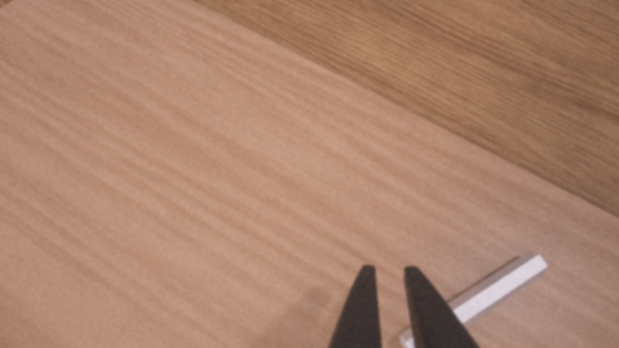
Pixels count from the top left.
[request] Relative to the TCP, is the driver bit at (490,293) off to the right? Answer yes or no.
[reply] yes
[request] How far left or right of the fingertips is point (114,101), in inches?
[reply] left by 4.6 inches
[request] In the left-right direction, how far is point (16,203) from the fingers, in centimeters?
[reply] left by 13.7 centimeters
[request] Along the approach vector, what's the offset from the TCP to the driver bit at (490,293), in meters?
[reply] approx. 0.010 meters
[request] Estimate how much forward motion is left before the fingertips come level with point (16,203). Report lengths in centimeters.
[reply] approx. 2.2 centimeters
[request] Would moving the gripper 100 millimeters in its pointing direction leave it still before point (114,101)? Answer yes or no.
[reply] no
